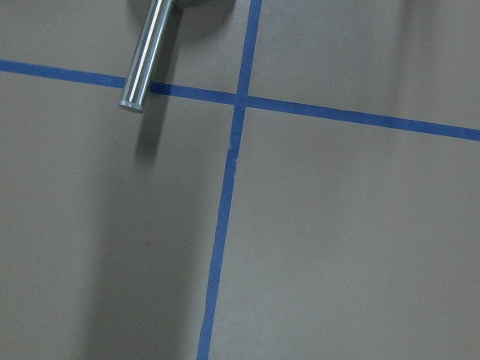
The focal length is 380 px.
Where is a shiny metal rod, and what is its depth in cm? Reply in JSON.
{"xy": [139, 79], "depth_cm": 28.9}
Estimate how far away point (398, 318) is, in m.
0.343
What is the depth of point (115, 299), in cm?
33.7
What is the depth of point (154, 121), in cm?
34.2
